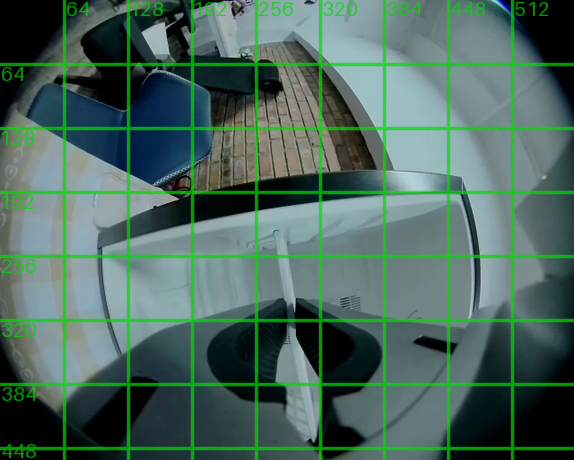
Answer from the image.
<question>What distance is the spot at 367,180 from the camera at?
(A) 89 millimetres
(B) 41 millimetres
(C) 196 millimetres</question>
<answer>A</answer>
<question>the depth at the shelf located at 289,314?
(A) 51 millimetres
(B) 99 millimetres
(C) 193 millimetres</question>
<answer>B</answer>
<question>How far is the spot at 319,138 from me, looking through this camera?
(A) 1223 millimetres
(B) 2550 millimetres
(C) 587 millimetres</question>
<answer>C</answer>
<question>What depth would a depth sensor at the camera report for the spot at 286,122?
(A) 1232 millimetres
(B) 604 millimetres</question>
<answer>B</answer>
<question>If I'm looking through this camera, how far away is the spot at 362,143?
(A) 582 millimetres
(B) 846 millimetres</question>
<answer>A</answer>
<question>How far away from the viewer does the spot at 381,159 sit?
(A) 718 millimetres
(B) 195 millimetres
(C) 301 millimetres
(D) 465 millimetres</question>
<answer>D</answer>
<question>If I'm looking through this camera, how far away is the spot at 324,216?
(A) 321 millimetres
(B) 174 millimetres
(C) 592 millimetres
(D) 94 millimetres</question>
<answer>D</answer>
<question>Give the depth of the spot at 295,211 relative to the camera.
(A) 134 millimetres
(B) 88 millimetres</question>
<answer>B</answer>
